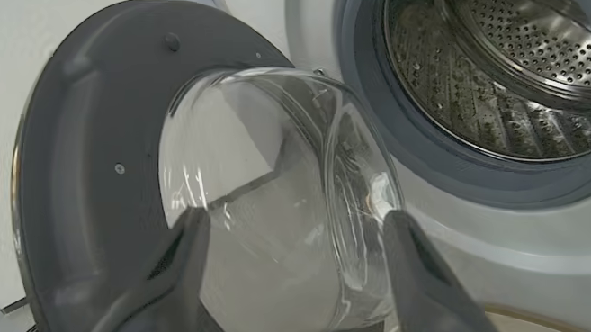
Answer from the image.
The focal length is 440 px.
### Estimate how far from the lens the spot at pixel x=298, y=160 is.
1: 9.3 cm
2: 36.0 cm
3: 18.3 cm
2

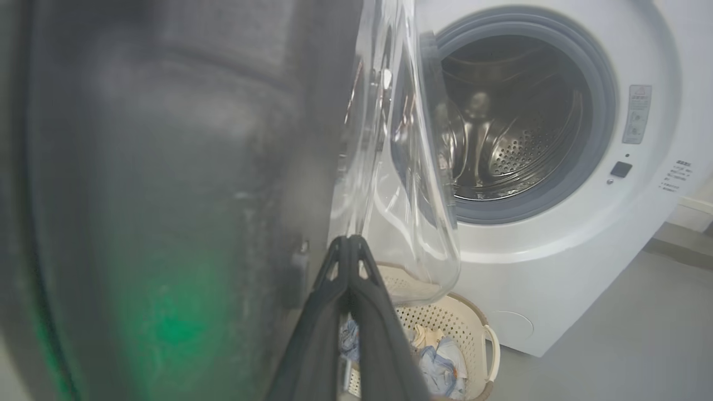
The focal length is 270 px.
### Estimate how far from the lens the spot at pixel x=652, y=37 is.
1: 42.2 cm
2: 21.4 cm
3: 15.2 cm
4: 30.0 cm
4

